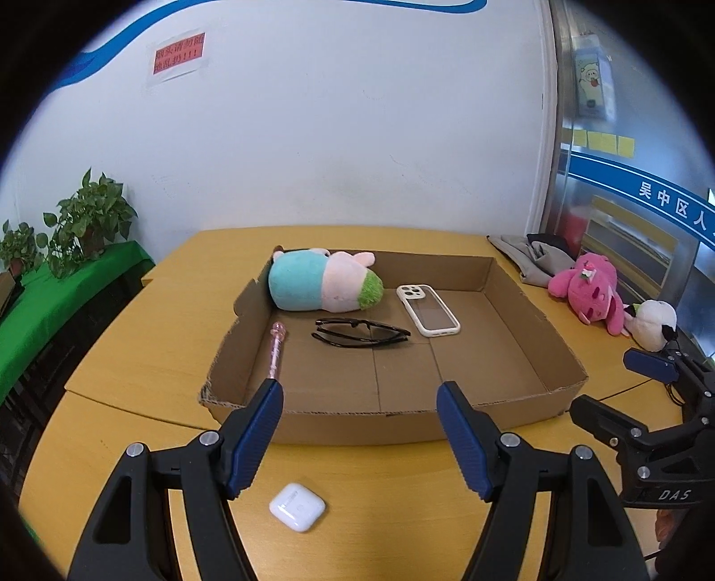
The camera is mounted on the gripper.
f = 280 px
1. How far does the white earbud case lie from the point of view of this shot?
The camera sees the white earbud case at a depth of 19.9 cm.
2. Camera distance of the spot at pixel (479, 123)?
The depth at the spot at pixel (479, 123) is 72.6 cm.
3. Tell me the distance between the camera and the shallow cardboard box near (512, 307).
The camera sees the shallow cardboard box near (512, 307) at a depth of 44.2 cm.
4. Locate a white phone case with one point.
(427, 308)
